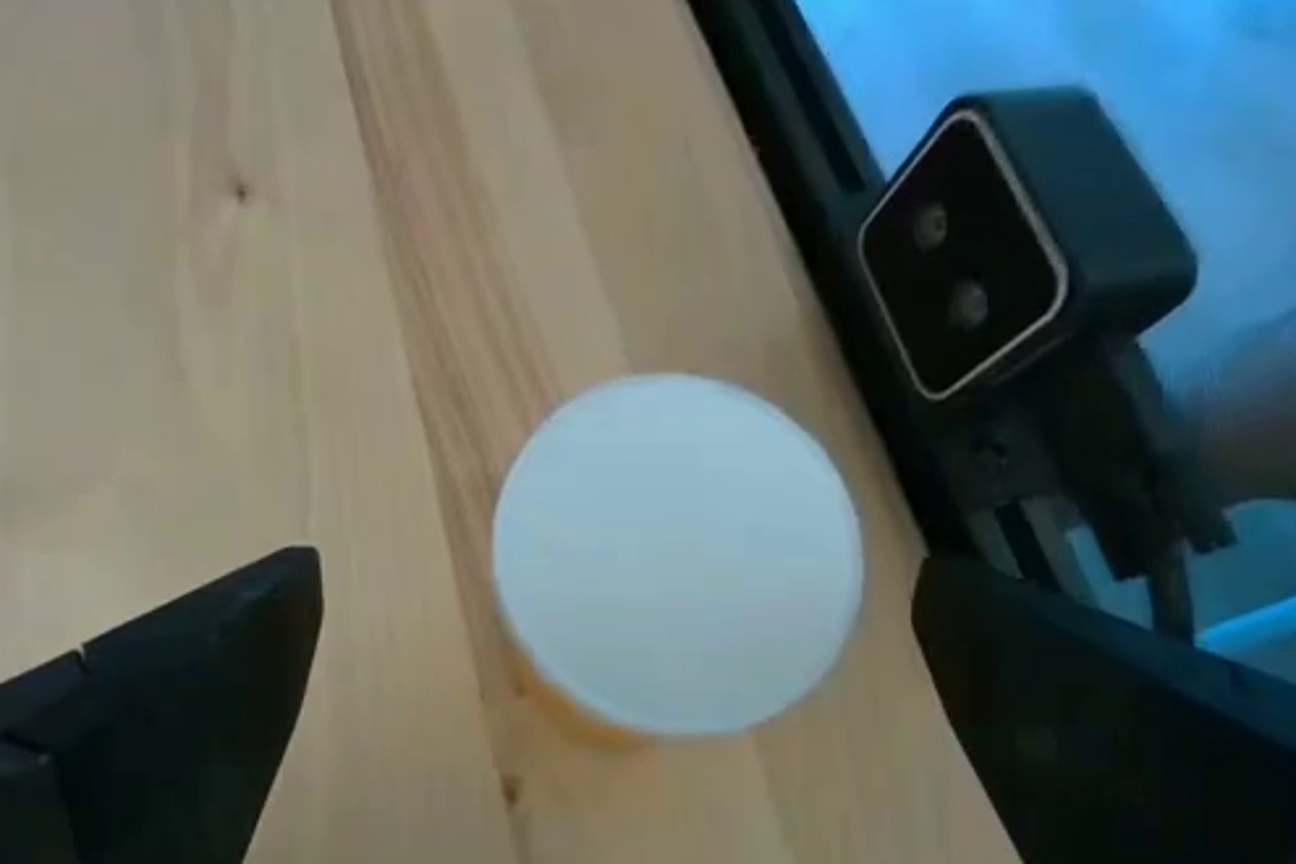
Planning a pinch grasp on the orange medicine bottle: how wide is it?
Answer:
1.9 inches
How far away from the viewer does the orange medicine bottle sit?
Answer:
4.2 inches
